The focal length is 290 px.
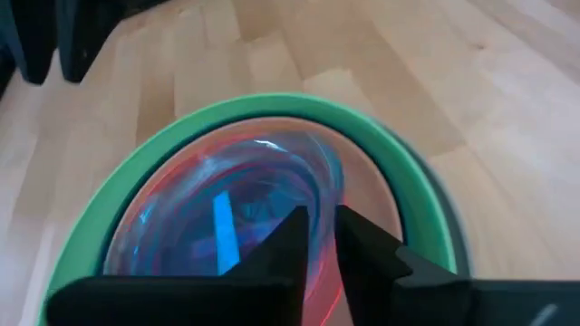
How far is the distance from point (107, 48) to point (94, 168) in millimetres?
222

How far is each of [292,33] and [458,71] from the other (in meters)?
0.177

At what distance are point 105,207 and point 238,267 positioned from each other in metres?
0.209

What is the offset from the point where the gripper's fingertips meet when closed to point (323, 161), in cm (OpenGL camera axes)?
(1.1, 2.2, -9.3)

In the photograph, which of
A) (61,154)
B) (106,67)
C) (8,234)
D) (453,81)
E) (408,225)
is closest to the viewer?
(408,225)

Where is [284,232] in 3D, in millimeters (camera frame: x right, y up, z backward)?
(-2, -18, -81)

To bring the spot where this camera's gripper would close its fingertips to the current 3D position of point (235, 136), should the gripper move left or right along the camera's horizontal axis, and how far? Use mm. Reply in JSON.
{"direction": "left", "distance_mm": 55}

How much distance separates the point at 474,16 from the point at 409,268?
0.307 metres

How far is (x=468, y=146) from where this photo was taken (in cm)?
21.1

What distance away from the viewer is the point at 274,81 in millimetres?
296

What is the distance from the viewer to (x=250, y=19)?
0.367 meters

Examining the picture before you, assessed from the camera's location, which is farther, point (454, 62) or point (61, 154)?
point (61, 154)

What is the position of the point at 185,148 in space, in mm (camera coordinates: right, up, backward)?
(-86, 14, -235)

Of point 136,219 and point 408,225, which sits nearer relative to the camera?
point 408,225

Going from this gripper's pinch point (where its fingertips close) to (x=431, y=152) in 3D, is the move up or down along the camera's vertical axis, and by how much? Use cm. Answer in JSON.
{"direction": "up", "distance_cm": 2.9}

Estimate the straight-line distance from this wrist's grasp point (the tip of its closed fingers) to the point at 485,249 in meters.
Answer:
0.128

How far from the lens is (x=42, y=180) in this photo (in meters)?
0.304

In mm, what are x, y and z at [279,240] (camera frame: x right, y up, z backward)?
(-3, -19, -76)

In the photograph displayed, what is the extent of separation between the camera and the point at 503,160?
19.9cm

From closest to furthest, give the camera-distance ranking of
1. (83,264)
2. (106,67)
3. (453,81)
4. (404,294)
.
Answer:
(404,294), (83,264), (453,81), (106,67)

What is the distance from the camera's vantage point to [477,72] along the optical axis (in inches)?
9.54

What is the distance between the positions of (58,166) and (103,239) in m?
0.158

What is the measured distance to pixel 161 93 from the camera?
33.2 centimetres

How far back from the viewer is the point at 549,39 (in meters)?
0.242

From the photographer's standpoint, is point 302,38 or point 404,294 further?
point 302,38

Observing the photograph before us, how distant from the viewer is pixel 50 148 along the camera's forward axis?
12.98 inches

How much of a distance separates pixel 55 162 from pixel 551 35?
1.607ft
